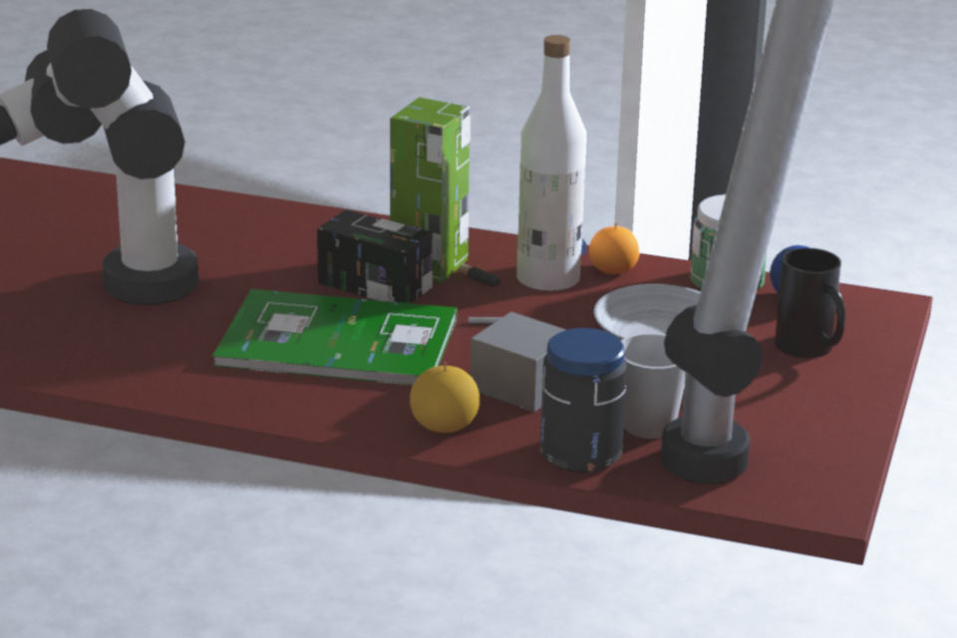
> The jar at pixel (583, 400) and the cup at pixel (650, 386): distance? (Unit: metres)
0.10 m.
> Find the distance between the box at pixel (374, 257) and the plug at pixel (479, 275). (Unit: metres)
0.14 m.
> Let me check the distance from the surface at (500, 364) to the surface at (673, 100). (Unit: metres)
1.52 m.
